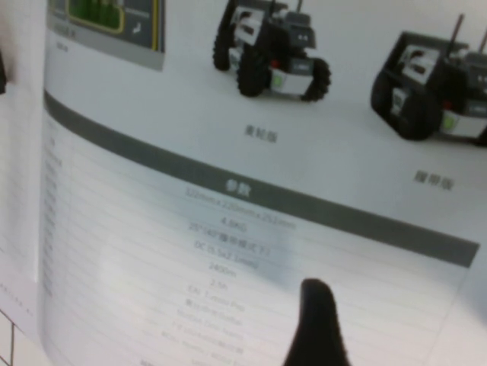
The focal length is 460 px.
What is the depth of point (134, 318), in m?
0.163
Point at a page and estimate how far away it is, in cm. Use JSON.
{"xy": [196, 197], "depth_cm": 13.8}
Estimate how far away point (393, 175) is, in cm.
11.6
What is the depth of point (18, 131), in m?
0.197
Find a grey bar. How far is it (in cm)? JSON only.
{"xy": [447, 248], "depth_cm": 11.7}
